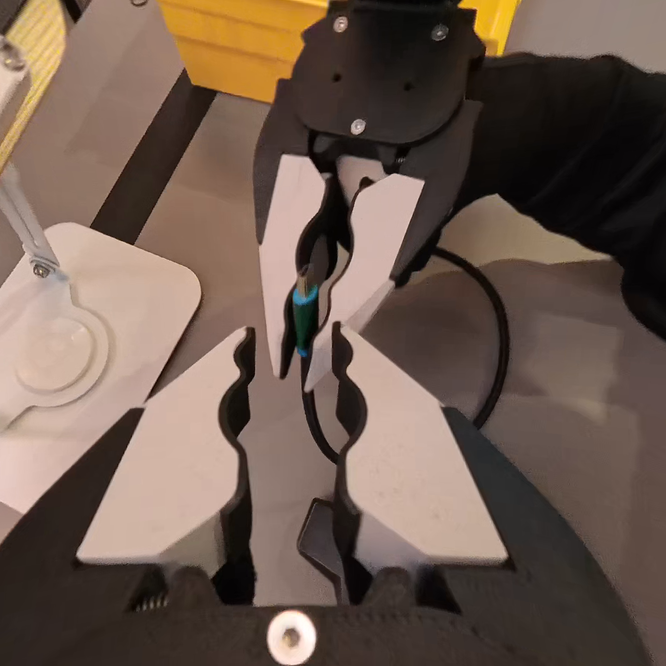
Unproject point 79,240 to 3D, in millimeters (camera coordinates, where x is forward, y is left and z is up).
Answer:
(335, 231, 80)

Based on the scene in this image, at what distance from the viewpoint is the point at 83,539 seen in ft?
0.187

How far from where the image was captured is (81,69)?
0.415m

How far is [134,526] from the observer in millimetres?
60

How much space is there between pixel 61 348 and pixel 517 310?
372 millimetres

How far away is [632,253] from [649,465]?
152 mm

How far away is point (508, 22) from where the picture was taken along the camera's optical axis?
37.8cm

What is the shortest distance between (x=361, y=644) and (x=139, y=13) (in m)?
0.602

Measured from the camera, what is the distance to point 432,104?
16.5 centimetres

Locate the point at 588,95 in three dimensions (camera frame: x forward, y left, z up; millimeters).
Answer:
(230, -129, 119)

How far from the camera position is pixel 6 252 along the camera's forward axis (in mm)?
330

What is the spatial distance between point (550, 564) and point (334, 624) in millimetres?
37

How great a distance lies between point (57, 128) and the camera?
0.384 meters

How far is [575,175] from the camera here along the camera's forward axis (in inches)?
10.02

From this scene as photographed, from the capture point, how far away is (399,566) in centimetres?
6.2

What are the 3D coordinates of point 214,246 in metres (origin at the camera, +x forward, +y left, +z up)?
(0.345, 0.109, 0.073)

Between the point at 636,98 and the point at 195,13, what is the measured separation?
324mm
